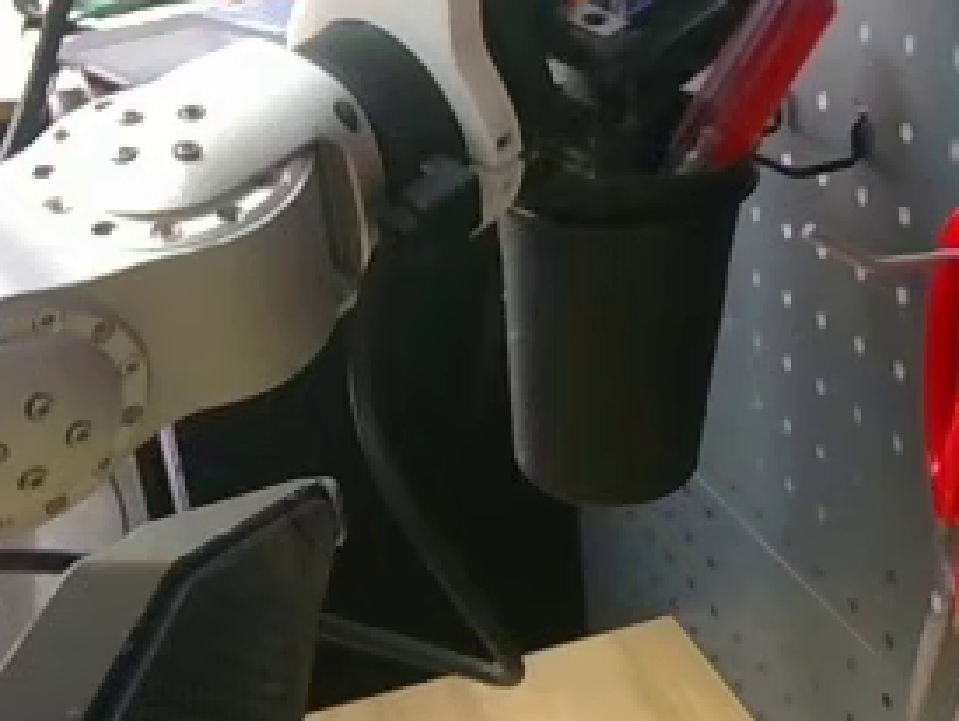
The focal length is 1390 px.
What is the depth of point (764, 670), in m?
0.57
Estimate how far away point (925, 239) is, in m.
0.38
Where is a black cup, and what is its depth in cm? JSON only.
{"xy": [631, 418], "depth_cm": 40.6}
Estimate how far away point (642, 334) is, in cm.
39.1
